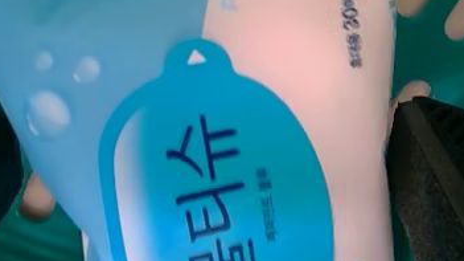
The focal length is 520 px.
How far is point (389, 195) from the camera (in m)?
0.119
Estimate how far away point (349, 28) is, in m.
0.098
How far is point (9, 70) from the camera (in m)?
0.093
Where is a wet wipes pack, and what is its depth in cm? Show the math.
Position in the image: (180, 37)
Edges: (22, 140), (387, 104)
Size in pixels = sqrt((387 - 22)^2 + (140 - 104)^2) = 367 px
True size: about 7.2 cm
Distance = focal length * true size / size in pixels = 520 * 7.2 / 367 = 10.2 cm
